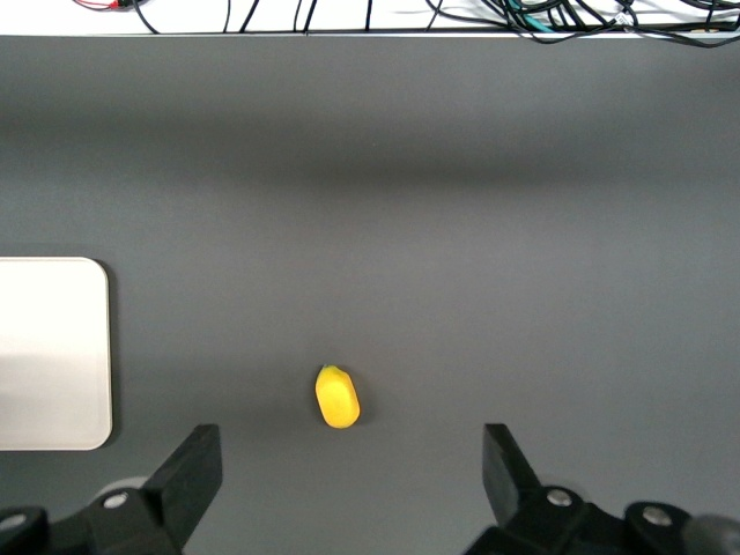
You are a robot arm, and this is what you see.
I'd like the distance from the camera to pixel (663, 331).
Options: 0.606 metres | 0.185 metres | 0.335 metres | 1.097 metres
0.606 metres
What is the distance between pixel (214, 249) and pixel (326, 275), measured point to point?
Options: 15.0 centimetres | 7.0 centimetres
15.0 centimetres
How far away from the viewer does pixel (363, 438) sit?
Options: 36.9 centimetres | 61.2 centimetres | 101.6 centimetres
61.2 centimetres
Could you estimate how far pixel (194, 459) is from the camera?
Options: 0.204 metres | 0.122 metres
0.122 metres
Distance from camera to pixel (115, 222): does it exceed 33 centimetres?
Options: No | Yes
Yes
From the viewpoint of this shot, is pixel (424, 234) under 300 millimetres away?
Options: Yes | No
No
